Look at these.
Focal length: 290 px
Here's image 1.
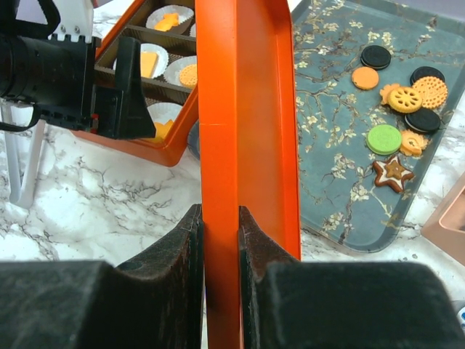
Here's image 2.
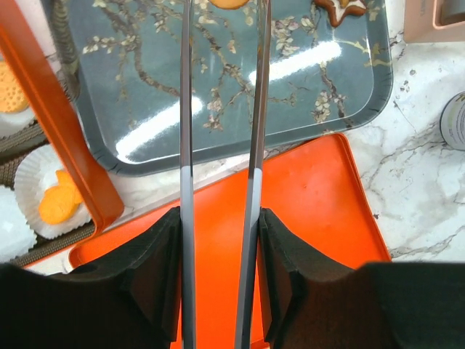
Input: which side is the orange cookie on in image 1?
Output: right
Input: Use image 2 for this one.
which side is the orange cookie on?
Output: left
